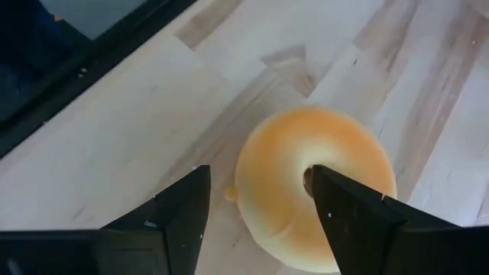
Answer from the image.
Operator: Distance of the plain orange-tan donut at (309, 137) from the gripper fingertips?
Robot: around 30 mm
